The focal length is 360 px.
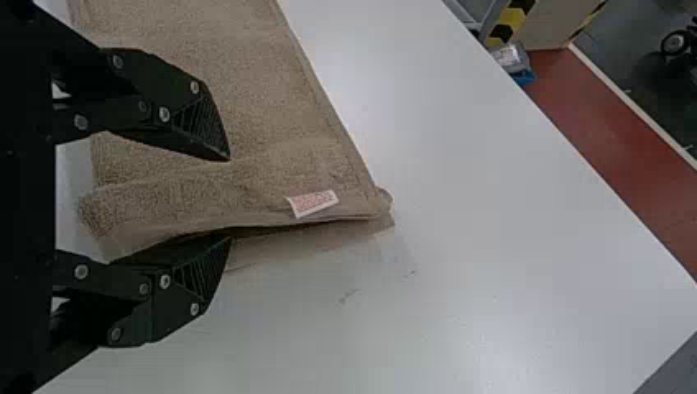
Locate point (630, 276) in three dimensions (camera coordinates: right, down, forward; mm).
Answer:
(247, 73, 316)

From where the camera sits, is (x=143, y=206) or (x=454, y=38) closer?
(x=143, y=206)

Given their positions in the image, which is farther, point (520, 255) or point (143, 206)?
point (520, 255)

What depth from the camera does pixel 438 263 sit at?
26.6cm

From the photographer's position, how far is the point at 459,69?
0.421 m

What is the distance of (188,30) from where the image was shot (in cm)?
31.8

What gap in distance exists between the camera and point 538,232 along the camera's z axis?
0.313 m

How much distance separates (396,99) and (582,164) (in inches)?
8.64

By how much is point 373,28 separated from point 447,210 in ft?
0.809

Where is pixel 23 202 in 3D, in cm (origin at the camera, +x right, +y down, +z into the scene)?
(-9.3, 0.2, 9.9)

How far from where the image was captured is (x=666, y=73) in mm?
2988

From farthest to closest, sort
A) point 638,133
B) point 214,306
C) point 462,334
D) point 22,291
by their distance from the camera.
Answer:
point 638,133 > point 462,334 > point 214,306 > point 22,291

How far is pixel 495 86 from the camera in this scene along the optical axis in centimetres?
42.5

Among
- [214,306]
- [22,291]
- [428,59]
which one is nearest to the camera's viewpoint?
[22,291]

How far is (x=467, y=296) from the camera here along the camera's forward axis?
0.258 m

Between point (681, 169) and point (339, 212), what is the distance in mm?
2790

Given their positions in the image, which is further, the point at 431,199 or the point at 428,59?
the point at 428,59

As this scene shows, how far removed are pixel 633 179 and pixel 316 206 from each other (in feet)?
7.659

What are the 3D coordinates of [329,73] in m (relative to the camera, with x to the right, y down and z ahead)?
(-0.024, -0.120, 0.348)

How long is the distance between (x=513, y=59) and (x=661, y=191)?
1111 mm

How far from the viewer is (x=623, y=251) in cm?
33.0

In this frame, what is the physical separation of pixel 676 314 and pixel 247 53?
1.448 ft

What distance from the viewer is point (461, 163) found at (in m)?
0.333
